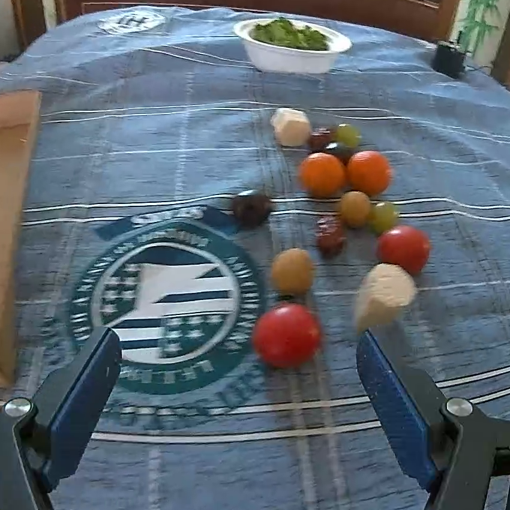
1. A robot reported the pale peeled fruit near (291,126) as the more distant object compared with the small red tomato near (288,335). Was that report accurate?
yes
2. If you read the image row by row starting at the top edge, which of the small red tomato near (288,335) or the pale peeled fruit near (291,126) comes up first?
the pale peeled fruit
